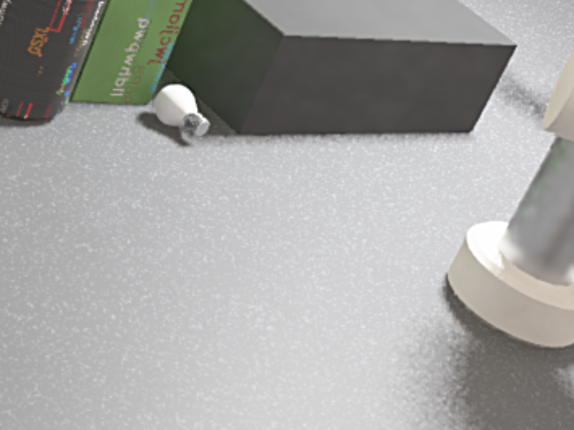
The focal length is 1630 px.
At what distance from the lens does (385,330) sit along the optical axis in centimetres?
91.0

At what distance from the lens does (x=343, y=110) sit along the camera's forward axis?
1.11 m

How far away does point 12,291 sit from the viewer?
0.79 metres

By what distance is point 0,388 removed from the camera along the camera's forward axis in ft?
2.36

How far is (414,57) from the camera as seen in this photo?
44.10 inches

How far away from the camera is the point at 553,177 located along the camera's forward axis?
0.94m

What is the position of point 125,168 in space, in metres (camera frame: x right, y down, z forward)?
(-0.094, -0.027, 0.949)

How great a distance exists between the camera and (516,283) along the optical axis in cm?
95.0

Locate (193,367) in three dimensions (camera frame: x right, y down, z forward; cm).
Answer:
(-4.6, 7.5, 79.8)

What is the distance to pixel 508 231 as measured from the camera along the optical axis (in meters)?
0.97

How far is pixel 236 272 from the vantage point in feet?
2.95

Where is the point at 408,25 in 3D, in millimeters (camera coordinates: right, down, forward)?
(83, -131, 1130)
